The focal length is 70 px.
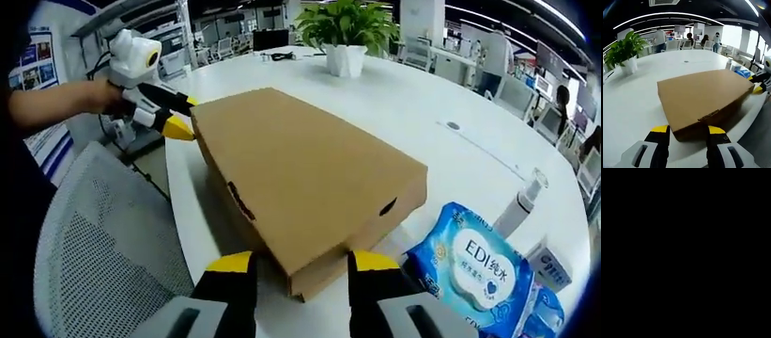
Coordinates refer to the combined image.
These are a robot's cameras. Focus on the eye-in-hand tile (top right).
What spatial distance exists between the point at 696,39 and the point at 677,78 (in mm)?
3733

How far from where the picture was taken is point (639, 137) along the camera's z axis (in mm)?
141

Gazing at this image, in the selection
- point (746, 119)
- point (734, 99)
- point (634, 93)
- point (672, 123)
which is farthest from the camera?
point (634, 93)

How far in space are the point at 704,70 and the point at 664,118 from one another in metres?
0.38

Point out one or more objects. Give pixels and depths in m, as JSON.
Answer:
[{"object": "cardboard box", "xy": [703, 96], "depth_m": 0.131}]

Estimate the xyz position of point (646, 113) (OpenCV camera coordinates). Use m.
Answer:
(-0.141, 0.097, 0.214)

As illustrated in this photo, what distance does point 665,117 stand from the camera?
0.684 feet

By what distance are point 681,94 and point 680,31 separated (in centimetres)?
346.1

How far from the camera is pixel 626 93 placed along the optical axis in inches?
11.38

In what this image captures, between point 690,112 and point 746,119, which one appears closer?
point 690,112

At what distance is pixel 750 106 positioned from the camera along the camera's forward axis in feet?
0.77

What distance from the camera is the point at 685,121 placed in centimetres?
9.0

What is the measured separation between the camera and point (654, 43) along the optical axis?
2.28m

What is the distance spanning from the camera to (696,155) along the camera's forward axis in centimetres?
11.7

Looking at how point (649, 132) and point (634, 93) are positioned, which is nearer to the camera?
point (649, 132)

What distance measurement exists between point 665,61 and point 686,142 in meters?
0.63

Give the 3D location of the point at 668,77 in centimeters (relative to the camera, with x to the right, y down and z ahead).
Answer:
(-10.1, -3.7, 40.0)

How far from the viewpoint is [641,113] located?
8.29 inches
